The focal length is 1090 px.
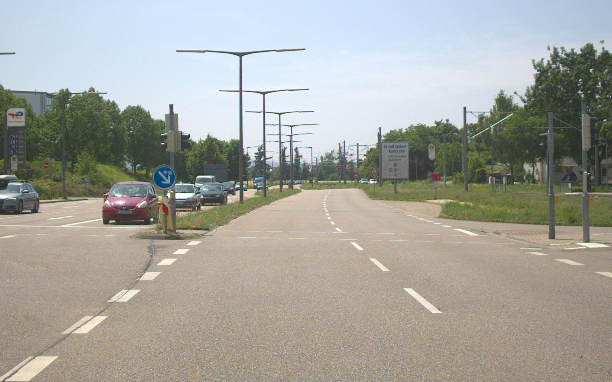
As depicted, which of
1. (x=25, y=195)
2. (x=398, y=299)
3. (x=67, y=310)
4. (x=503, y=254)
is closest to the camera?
(x=67, y=310)

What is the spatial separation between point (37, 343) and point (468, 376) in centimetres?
415

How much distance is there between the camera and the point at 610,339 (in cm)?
1070

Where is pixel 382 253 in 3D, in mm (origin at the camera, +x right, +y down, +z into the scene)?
(1636, 1384, 22842)

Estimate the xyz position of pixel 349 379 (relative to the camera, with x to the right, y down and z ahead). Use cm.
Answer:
(36, 148, 846)

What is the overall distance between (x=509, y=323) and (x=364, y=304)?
229cm

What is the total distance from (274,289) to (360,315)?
315cm

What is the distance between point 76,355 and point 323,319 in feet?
11.1

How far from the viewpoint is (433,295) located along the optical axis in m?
14.7

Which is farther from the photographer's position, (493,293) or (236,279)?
(236,279)

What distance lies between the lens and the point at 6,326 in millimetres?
11564

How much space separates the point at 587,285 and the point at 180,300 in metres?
6.35

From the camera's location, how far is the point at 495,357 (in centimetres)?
958

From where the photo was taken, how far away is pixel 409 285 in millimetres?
16216

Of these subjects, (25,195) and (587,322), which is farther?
(25,195)

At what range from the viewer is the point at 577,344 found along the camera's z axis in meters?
10.4

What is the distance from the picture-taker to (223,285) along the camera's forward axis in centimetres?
1611

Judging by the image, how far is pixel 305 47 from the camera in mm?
62151

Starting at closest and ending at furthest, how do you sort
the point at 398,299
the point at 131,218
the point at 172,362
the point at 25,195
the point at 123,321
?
the point at 172,362 < the point at 123,321 < the point at 398,299 < the point at 131,218 < the point at 25,195

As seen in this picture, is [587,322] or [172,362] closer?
[172,362]

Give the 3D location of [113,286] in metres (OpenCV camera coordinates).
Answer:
(-2.75, 1.43, 15.75)

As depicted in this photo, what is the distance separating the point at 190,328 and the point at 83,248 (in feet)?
43.6

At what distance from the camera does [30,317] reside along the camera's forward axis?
12.2 m
